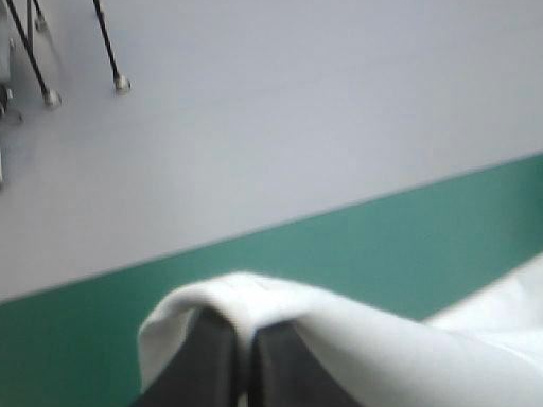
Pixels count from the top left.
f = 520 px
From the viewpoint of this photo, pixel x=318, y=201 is 1.92 m away.
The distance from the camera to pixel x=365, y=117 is 2.23 m.
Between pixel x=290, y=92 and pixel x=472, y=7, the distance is 1.14 m.
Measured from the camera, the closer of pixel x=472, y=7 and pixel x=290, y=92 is pixel x=290, y=92.
